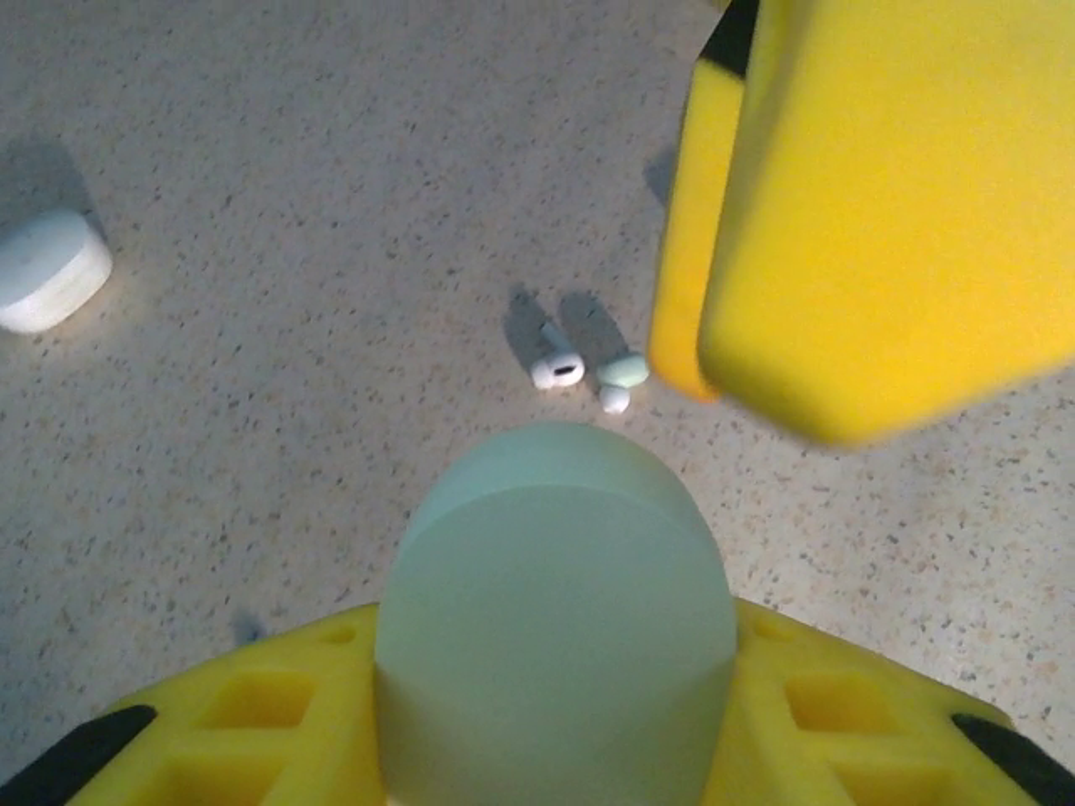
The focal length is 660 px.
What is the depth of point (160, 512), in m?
0.257
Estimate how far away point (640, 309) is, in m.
0.290
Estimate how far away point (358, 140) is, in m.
0.347
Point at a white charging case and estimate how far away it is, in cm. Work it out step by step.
Position in the image: (54, 259)
Edge pixels: (17, 228), (69, 312)
Span in the image = sqrt((69 - 17)^2 + (312 - 228)^2) = 99 px
Physical span: about 4.4 cm
Distance = focal length * physical span / span in the image = 660 * 4.4 / 99 = 29.3 cm
